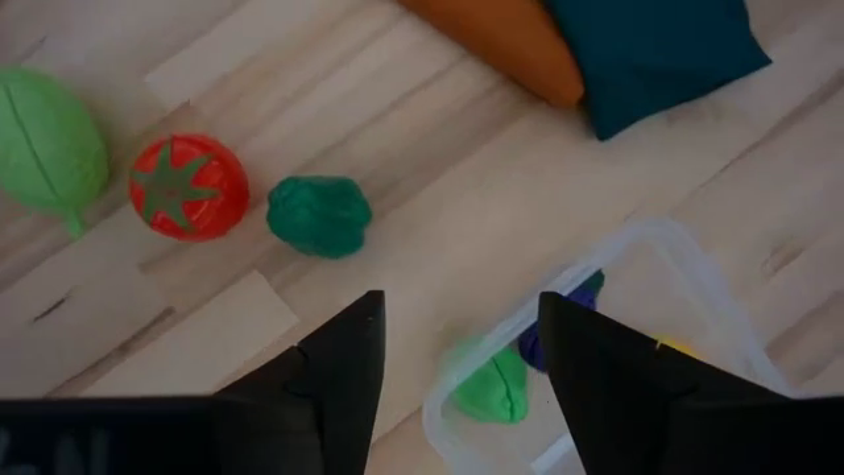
- The gripper is over the green ball-shaped toy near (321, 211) and must go to the light green toy fruit near (54, 158). Which way across the image should it move, left or right?
(1) right
(2) left
- (2) left
- Turning the picture a quarter turn counterclockwise, is the light green toy fruit near (54, 158) then above or below the red tomato near (189, 185)?
(1) above
(2) below
- (2) below
- Someone faces the lens and wants the red tomato near (189, 185). Starting from the green ball-shaped toy, which way should they reach, their left or right?
(1) right
(2) left
- (1) right
